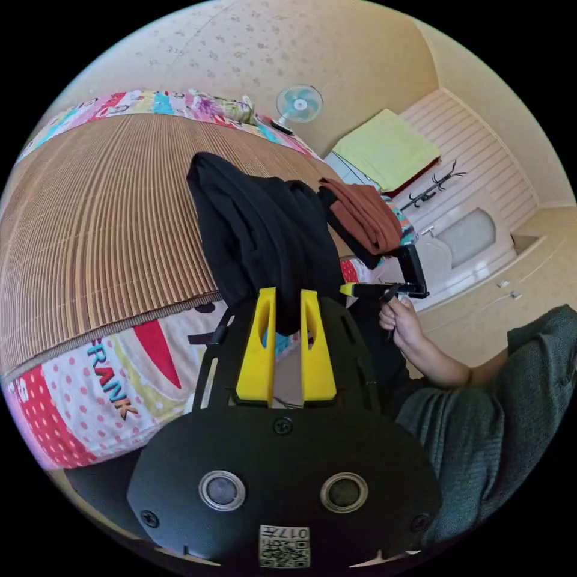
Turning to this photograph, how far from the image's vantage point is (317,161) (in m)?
0.855

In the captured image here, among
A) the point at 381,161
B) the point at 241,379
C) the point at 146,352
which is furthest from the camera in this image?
the point at 381,161

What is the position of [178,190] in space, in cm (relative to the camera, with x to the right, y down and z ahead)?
(-18.7, -17.3, 21.4)

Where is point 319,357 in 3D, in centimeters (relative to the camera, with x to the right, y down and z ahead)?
(1.3, 2.9, 7.6)

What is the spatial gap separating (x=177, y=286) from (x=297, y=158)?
2.760 feet

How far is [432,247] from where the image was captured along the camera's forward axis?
4.527 feet

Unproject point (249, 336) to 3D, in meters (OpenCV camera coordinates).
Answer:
(-0.022, 0.022, 0.086)

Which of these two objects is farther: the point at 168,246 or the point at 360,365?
the point at 168,246

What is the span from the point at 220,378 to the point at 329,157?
6.867ft

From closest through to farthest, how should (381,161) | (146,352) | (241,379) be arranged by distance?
(241,379) → (146,352) → (381,161)

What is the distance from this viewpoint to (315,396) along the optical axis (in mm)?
61

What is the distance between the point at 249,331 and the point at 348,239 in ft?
1.625

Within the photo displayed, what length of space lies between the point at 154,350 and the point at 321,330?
0.492 feet

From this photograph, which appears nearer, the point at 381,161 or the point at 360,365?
the point at 360,365

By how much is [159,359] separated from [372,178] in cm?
188.2

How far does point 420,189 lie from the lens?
1.202m

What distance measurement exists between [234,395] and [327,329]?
0.188 ft

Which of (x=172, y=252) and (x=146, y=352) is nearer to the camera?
(x=146, y=352)

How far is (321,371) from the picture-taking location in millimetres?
70

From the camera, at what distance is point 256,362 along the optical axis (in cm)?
7.4

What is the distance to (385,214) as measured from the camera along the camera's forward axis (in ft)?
1.709

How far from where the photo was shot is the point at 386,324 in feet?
0.987

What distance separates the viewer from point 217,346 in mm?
79
